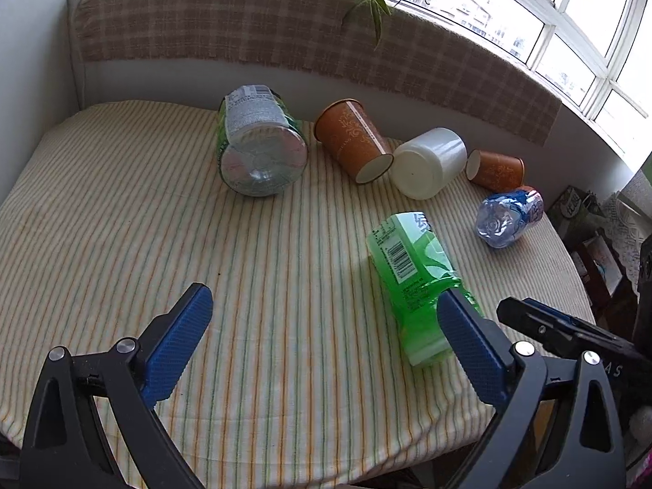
Which object has less sideways clearance from the picture's right border, the small brown cup near (344, 130) or the plastic bottle near (504, 218)?
A: the small brown cup B: the plastic bottle
Answer: B
With pixel x growing to the right, is the x of the small brown cup near (344, 130) minus the x of the plastic bottle near (504, 218) negative or positive?
A: negative B: positive
Answer: A
